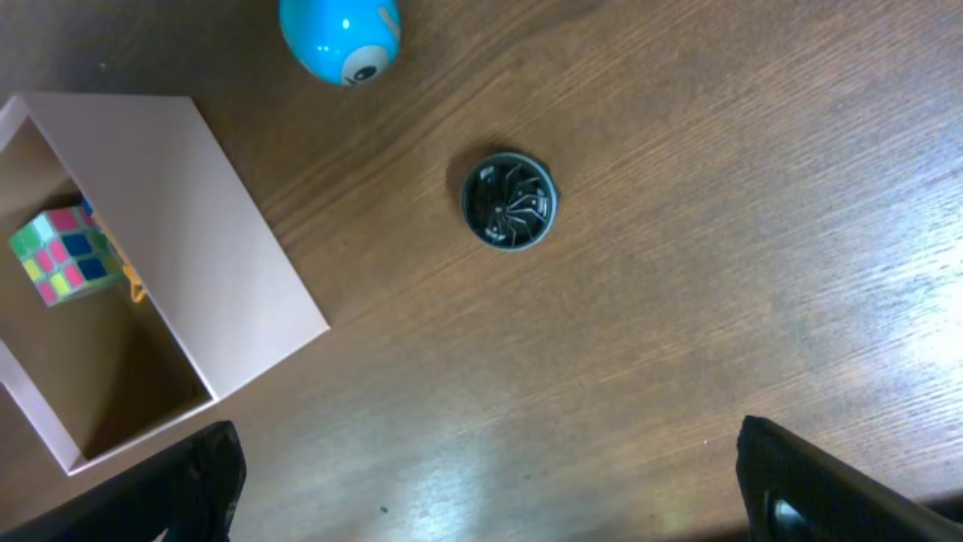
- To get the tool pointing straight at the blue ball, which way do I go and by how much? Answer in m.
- Left by 0.065 m, then up by 0.078 m.
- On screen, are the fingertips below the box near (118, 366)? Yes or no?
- Yes.
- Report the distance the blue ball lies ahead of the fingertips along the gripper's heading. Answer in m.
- 0.185 m.
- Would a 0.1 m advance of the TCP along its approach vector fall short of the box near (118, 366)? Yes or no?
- Yes.
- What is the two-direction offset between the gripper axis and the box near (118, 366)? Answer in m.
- Left by 0.293 m, then down by 0.163 m.
